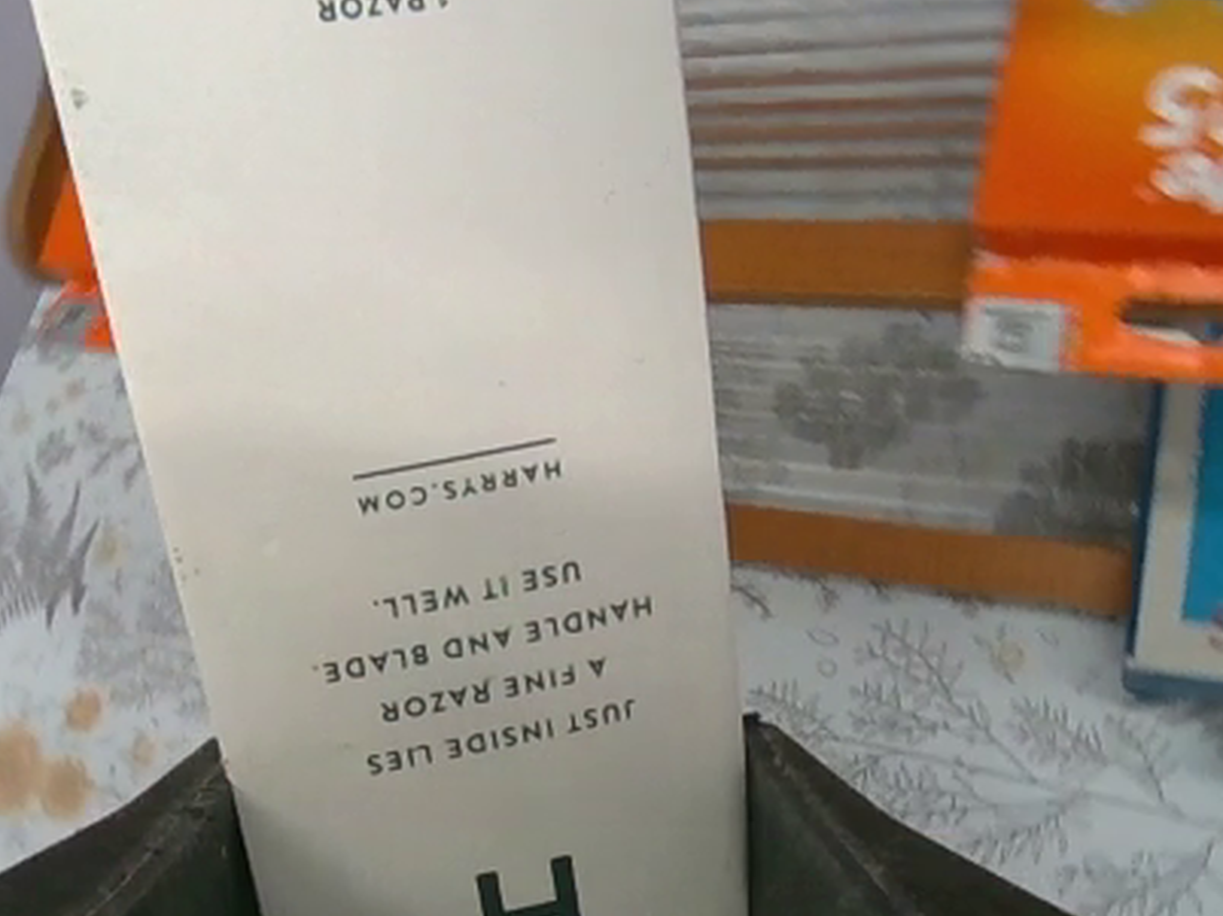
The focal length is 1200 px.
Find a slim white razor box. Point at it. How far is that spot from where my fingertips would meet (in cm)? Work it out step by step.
Where the fingertips would meet: at (513, 751), depth ≈ 14.9 cm
Slim white razor box: at (372, 98), depth ≈ 10.4 cm
Forward = object depth − fingertip depth = 10.4 − 14.9 = -4.5 cm
Right of the fingertips ≈ -1.2 cm
Down from the fingertips ≈ -6.3 cm
Distance = √(forward² + right² + down²) = √((-4.5)² + (-1.2)² + (-6.3)²) = 7.8 cm
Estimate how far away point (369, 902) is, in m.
0.123
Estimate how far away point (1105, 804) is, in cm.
38.4
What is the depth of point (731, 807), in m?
0.127
